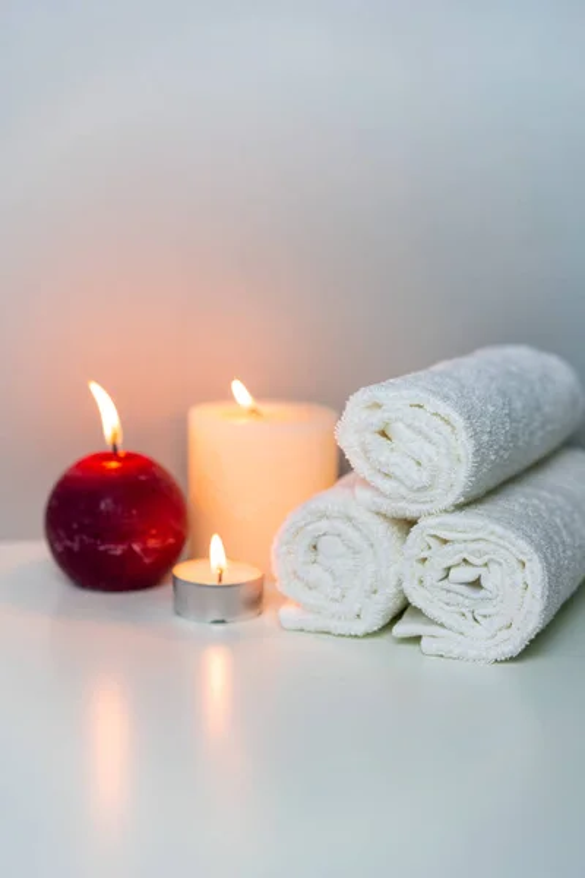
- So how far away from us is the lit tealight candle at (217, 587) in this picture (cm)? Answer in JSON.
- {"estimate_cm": 82.4}
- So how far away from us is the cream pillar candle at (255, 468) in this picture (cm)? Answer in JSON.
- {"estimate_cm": 86.9}
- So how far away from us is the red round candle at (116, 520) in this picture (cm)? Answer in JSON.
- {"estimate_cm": 85.1}
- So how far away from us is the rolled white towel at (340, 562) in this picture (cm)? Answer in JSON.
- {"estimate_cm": 80.3}
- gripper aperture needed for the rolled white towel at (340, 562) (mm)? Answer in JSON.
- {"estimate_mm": 67}
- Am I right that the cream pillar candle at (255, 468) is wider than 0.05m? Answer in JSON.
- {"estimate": true}
